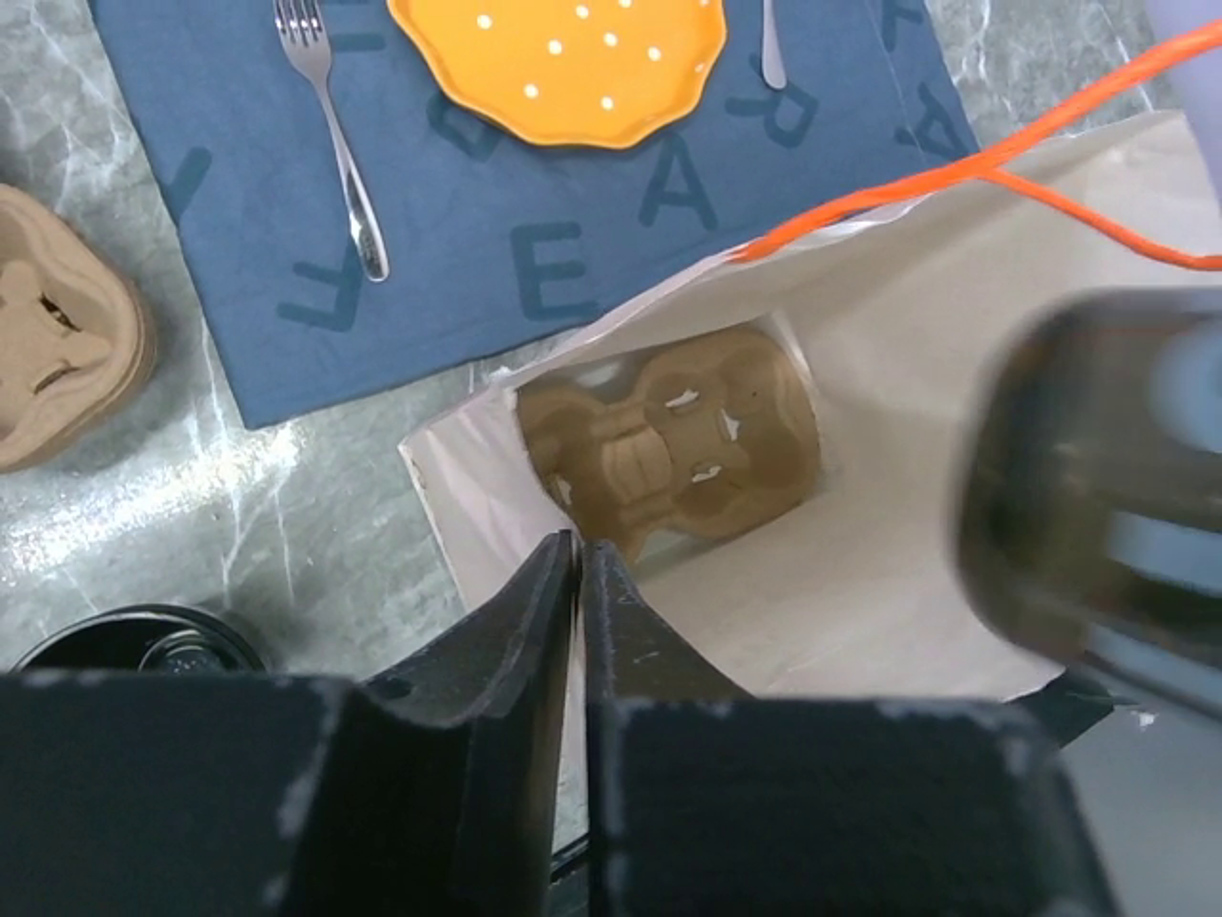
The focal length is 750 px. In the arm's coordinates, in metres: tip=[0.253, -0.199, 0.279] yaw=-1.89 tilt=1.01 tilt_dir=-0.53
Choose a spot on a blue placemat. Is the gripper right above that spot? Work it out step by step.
Blue placemat: at (516, 239)
Spot straight below the gripper: (441, 540)
Offset right in the picture ≈ 0.034 m
Offset up in the picture ≈ 0.167 m
Picture right, in the arm's axes = (cos(yaw), sin(yaw)) = (cos(-1.89), sin(-1.89)) = (-0.314, -0.949)
Picture up, in the arm's axes = (-sin(yaw), cos(yaw)) = (0.949, -0.314)
Move = offset right * picture right + offset up * picture up = 0.034 * (-0.314, -0.949) + 0.167 * (0.949, -0.314) = (0.148, -0.085) m
Target = tip + move = (0.253, -0.199) + (0.148, -0.085) = (0.401, -0.284) m
Distance to move = sqrt(0.148^2 + (-0.085)^2) = 0.171 m
Lined up (within 0.02 m)? 0.171 >= 0.02, so no
